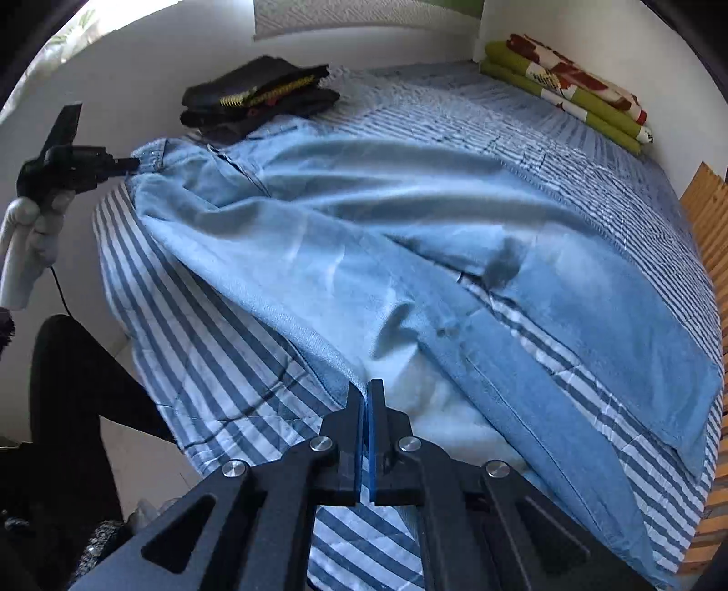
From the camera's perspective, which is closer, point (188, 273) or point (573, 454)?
point (573, 454)

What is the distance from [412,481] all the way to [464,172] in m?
0.33

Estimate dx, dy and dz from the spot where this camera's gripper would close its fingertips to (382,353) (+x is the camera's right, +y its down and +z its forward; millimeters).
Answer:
(13, -7, 73)

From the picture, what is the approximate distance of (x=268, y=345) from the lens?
218mm

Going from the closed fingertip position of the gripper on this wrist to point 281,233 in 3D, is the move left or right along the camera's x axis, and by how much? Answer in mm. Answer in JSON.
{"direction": "left", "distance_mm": 75}

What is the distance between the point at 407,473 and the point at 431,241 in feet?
0.76

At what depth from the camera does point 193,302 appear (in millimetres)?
245

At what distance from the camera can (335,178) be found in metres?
0.28

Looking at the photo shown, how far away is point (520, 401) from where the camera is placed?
182 millimetres

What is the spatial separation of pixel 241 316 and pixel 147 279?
15.6cm

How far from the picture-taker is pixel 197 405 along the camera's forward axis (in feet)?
0.64

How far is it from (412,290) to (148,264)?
0.32 metres

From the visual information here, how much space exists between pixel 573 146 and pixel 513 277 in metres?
0.60

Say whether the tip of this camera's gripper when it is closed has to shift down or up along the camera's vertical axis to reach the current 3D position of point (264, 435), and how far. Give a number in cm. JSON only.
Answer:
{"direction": "down", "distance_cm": 5.3}

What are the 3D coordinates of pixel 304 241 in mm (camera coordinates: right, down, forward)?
(-52, -63, 241)

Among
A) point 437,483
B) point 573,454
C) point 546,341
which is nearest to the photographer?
point 437,483

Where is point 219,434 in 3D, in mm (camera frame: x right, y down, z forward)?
(-109, 93, 181)

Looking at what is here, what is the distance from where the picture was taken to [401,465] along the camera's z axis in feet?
0.23

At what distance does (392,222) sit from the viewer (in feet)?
0.90

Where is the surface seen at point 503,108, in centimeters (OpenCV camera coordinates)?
(38.7, -56.6, 56.0)

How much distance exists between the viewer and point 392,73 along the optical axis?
69.8cm

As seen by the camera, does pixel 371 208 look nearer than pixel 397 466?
No

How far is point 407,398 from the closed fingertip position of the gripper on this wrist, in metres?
0.07

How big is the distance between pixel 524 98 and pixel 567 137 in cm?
37.7

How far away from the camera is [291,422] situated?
0.613 feet

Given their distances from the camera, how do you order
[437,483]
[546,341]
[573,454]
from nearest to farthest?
[437,483]
[573,454]
[546,341]

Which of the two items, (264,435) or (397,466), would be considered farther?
(264,435)
